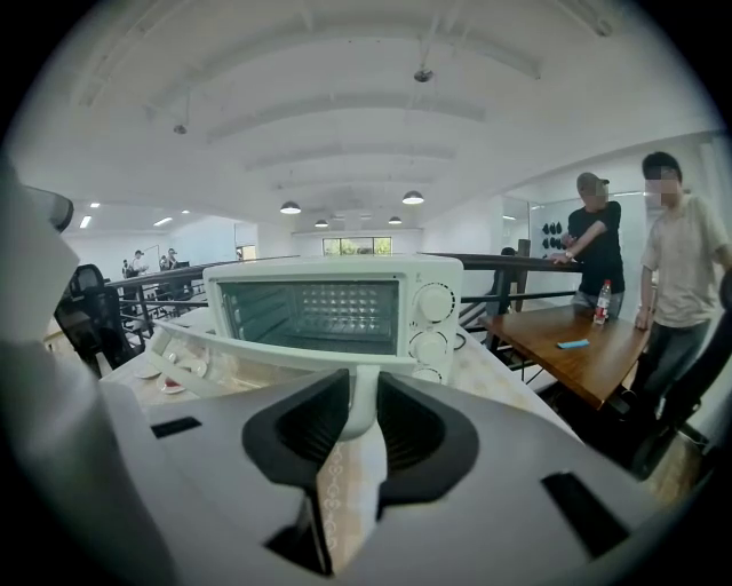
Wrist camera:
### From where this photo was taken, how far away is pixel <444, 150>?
About 316.2 centimetres from the camera.

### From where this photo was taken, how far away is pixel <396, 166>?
About 398.2 centimetres from the camera.

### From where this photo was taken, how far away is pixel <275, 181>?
About 416.3 centimetres from the camera.

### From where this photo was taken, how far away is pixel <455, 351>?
About 44.8 centimetres from the camera.

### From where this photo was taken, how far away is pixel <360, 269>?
About 21.3 centimetres from the camera.

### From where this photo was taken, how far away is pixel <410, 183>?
About 470.6 centimetres from the camera.

